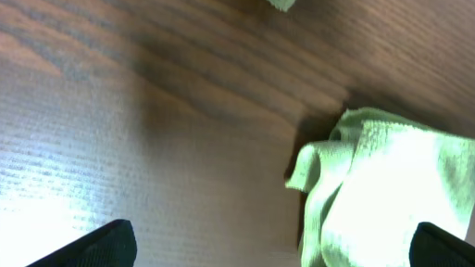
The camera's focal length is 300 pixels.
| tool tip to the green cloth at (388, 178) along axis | 0.097 m |
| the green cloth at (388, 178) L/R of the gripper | right |
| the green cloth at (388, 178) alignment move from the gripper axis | right by 0.080 m; down by 0.046 m |
